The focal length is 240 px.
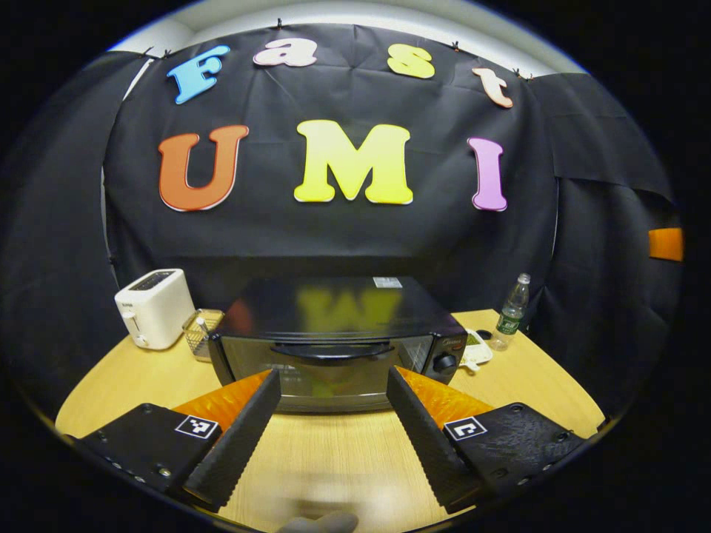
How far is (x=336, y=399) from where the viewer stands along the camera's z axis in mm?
275

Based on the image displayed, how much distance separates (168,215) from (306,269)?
1.465ft

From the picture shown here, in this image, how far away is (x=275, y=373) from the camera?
0.429ft

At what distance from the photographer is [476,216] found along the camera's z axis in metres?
0.64

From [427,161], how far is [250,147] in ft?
1.59

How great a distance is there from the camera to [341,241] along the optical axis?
0.60 m

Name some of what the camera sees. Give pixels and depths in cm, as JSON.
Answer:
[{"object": "closed oven", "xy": [335, 340], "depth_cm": 23.6}]

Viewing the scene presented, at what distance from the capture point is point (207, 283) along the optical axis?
566mm

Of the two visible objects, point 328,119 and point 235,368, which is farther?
point 328,119

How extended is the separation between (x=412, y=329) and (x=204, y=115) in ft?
2.61

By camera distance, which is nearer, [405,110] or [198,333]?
[198,333]

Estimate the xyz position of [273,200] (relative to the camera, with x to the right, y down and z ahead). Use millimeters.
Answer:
(-204, -191, 550)

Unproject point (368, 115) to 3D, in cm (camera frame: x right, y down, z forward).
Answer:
(4.5, -48.5, 54.3)

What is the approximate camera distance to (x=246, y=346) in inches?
8.93

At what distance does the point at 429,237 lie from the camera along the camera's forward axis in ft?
2.08

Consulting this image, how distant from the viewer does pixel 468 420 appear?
0.220 feet

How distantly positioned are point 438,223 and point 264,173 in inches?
19.36

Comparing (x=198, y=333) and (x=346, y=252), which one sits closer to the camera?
(x=198, y=333)
